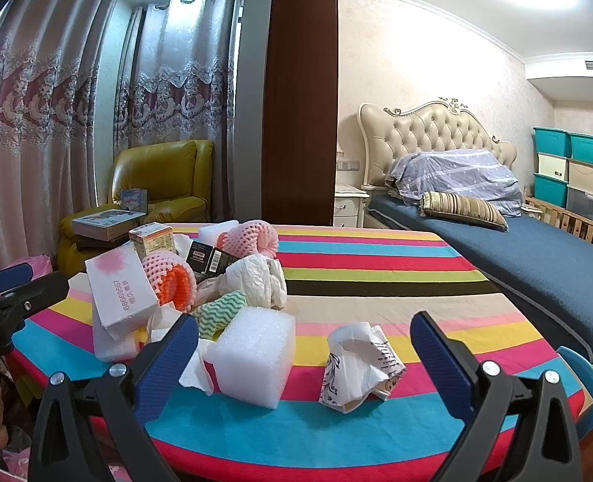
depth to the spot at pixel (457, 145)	1964 millimeters
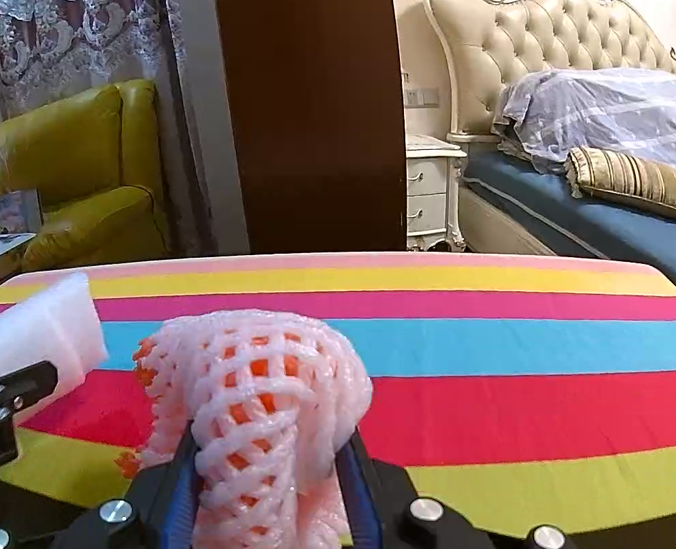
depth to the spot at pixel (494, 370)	240 millimeters
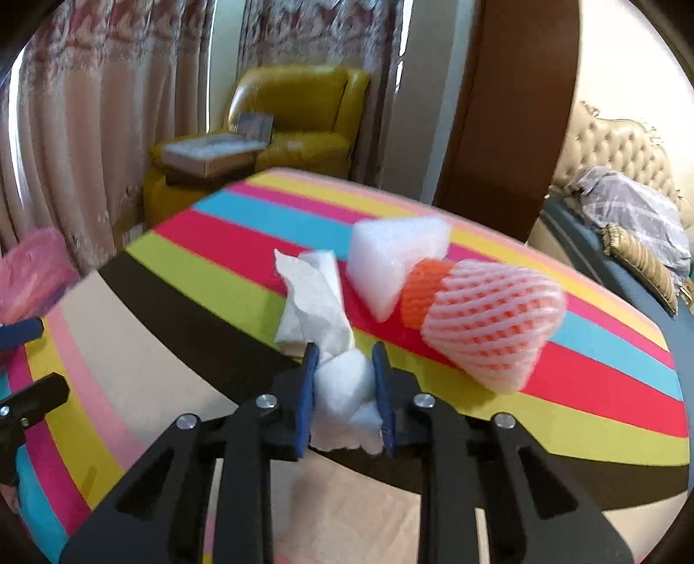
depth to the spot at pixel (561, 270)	280 millimeters
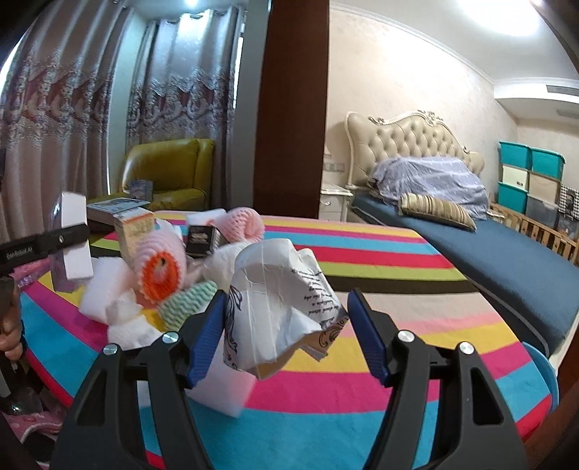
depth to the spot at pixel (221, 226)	359 millimeters
